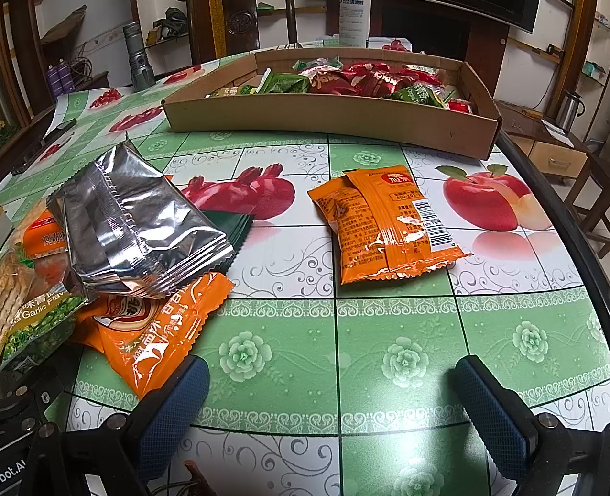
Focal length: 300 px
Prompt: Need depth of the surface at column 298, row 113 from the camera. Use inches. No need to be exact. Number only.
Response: 9

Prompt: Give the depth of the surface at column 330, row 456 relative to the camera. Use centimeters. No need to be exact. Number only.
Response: 9

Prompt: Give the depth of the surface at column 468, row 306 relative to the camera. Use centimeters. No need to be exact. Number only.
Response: 12

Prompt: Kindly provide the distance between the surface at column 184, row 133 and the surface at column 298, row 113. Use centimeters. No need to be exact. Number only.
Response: 13

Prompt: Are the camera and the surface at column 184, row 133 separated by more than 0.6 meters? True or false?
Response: False

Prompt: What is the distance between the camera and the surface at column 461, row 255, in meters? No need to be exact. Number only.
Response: 0.13

